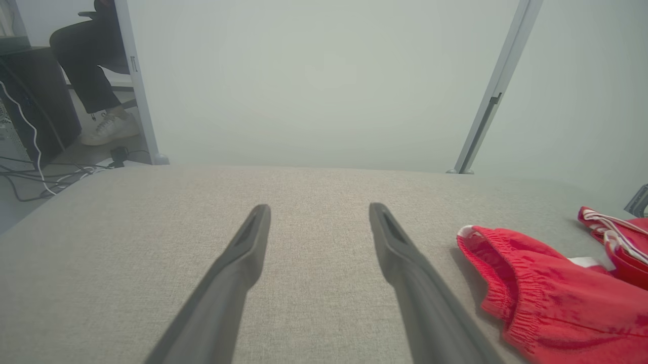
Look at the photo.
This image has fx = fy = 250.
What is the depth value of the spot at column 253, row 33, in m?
~0.601 m
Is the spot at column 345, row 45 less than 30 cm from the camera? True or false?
false
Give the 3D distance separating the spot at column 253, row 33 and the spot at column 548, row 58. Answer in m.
~0.845 m
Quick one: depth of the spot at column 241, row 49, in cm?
~61.8 cm
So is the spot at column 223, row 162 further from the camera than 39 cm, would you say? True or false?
true
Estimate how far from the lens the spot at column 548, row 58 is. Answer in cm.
~69.8 cm
